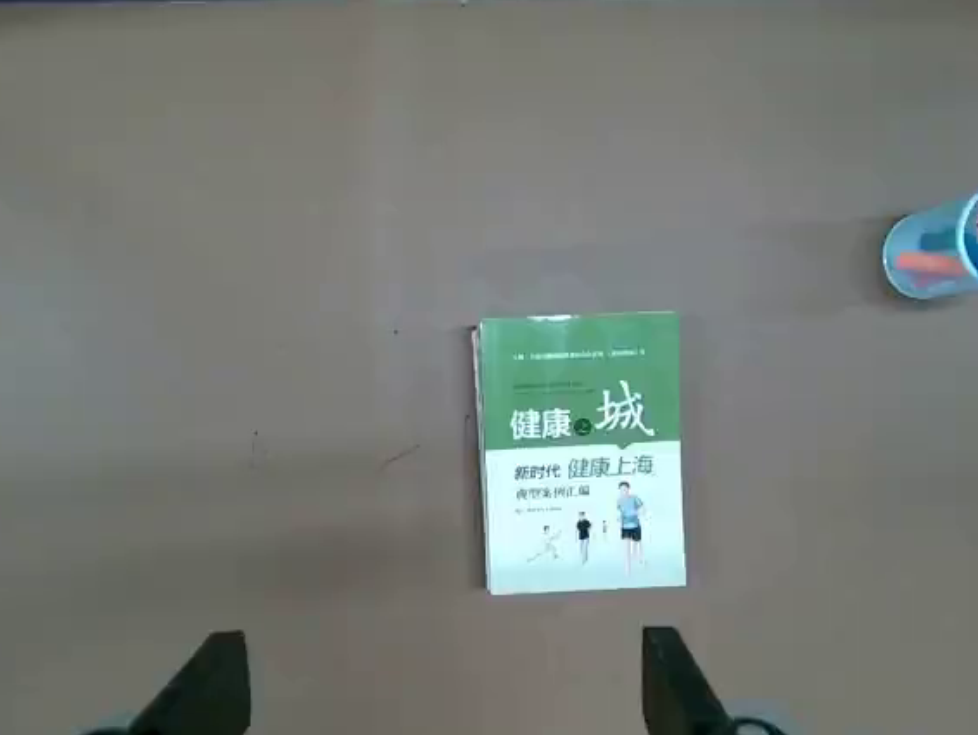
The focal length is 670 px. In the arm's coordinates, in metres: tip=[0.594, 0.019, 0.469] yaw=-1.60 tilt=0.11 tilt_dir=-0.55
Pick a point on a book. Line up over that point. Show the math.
Book: pixel (579, 393)
Going straight down, the gripper lands at: (451, 448)
Error right in the image ≈ 0.110 m
Error up in the image ≈ 0.050 m
Image right, in the arm's axes = (cos(yaw), sin(yaw)) = (cos(-1.60), sin(-1.60)) = (-0.029, -1.000)
Image up, in the arm's axes = (-sin(yaw), cos(yaw)) = (1.000, -0.029)
Move = error right × image right + error up × image up = 0.110 × (-0.029, -1.000) + 0.050 × (1.000, -0.029) = (0.047, -0.111) m
Target = tip + move = (0.594, 0.019) + (0.047, -0.111) = (0.641, -0.092) m
Distance to move = √(0.047² + (-0.111)²) = 0.121 m
Lined up already (within 0.02 m)? 0.121 ≥ 0.02, so no
